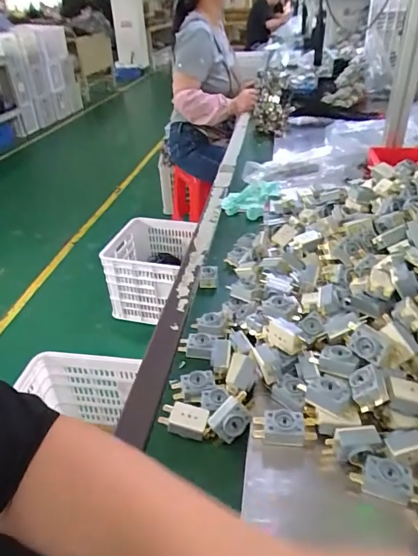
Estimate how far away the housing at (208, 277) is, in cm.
64.6
